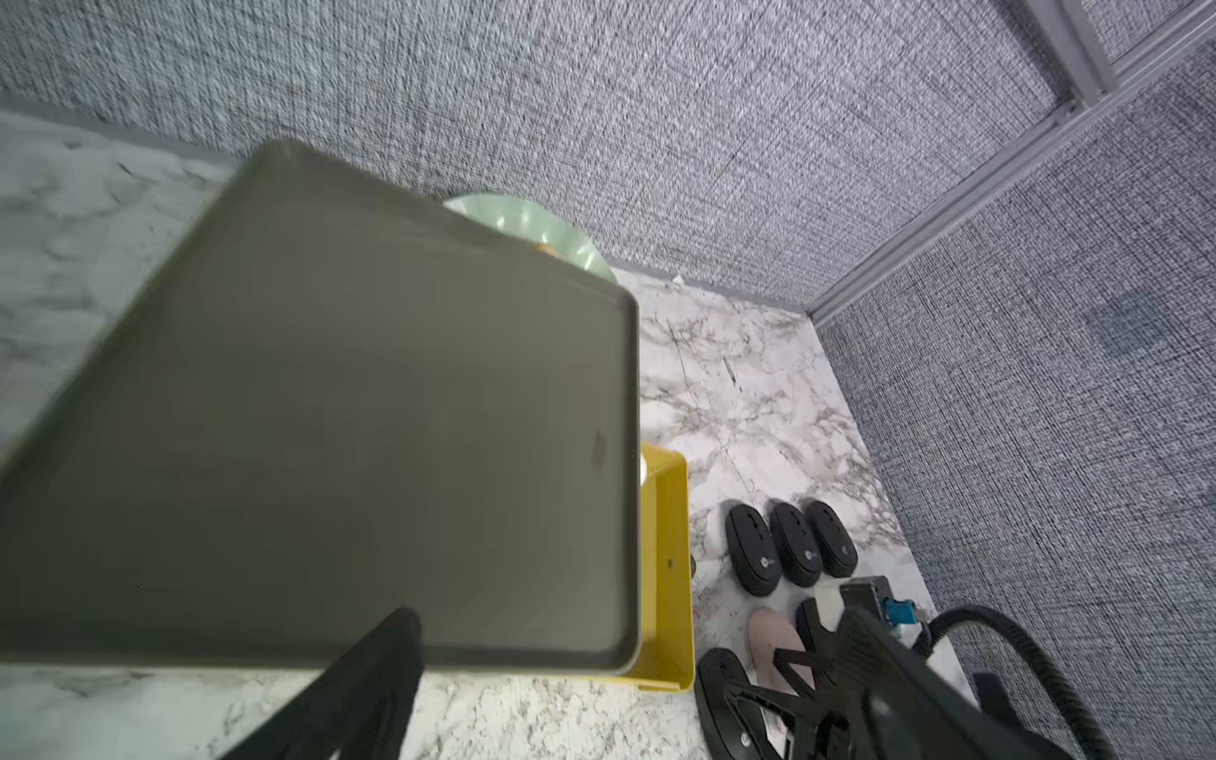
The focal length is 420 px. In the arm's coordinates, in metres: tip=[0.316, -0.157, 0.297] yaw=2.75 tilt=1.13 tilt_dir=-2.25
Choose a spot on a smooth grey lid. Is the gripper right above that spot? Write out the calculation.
Smooth grey lid: at (339, 436)
Spot straight below the gripper: (496, 646)
Gap right in the picture ≈ -0.070 m
Gap up in the picture ≈ 0.061 m
Picture right, in the arm's axes = (cos(yaw), sin(yaw)) = (cos(2.75), sin(2.75)) = (-0.924, 0.382)
Picture up, in the arm's axes = (-sin(yaw), cos(yaw)) = (-0.382, -0.924)
Move = gap right × picture right + gap up × picture up = -0.070 × (-0.924, 0.382) + 0.061 × (-0.382, -0.924) = (0.041, -0.083) m
Target = tip + move = (0.316, -0.157) + (0.041, -0.083) = (0.357, -0.240) m
Distance to move = √(0.041² + (-0.083)²) = 0.093 m
Lined up (within 0.02 m)? 0.093 ≥ 0.02, so no
